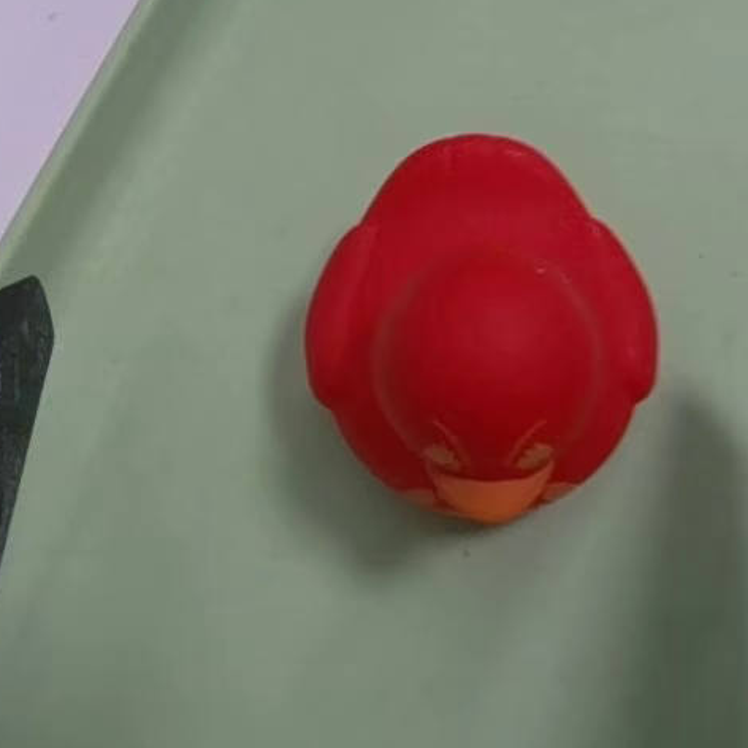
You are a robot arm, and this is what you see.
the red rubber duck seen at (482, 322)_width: 44 millimeters.
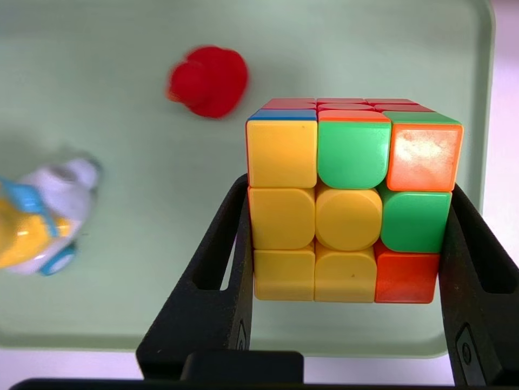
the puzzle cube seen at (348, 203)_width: 20 millimeters.
